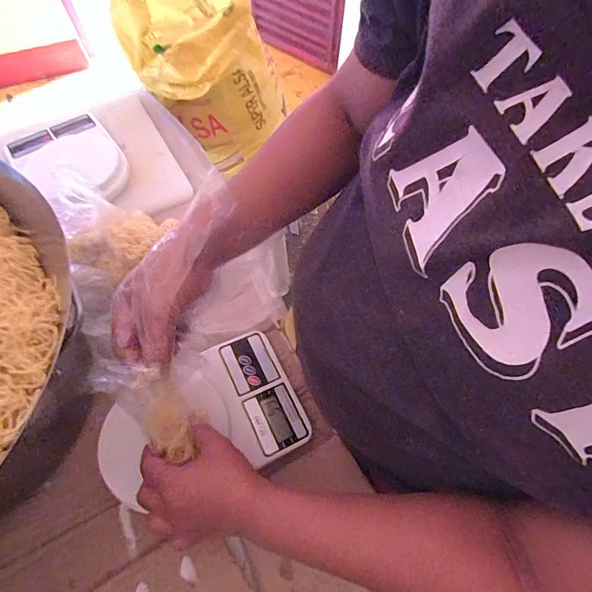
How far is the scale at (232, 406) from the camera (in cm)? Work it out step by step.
Opposite edges: (98, 469), (296, 393)
Physical size: about 24.2 cm
Size in the image = sqrt((296 - 98)^2 + (469 - 393)^2) = 212 px
Focal length: about 360 px
Distance = focal length * physical size / size in the image = 360 * 24.2 / 212 = 41.1 cm
